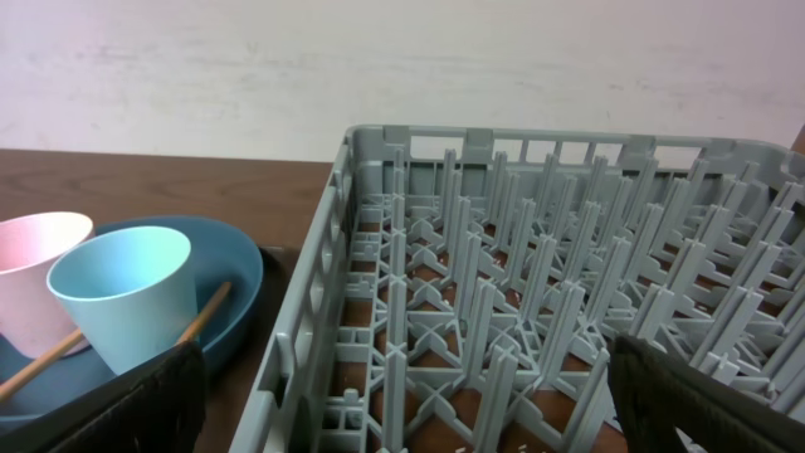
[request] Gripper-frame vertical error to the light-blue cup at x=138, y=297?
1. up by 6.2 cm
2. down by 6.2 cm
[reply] 2. down by 6.2 cm
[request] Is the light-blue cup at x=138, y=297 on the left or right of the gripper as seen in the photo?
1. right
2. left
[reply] 2. left
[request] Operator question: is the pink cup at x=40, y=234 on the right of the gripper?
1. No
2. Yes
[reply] 1. No
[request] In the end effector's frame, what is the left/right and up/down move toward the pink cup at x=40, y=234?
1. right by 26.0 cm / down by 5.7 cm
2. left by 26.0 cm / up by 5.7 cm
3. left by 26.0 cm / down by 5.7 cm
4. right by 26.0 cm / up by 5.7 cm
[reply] 3. left by 26.0 cm / down by 5.7 cm
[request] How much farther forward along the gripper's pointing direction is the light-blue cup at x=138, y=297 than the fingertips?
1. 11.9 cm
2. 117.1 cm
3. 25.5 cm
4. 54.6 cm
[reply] 1. 11.9 cm
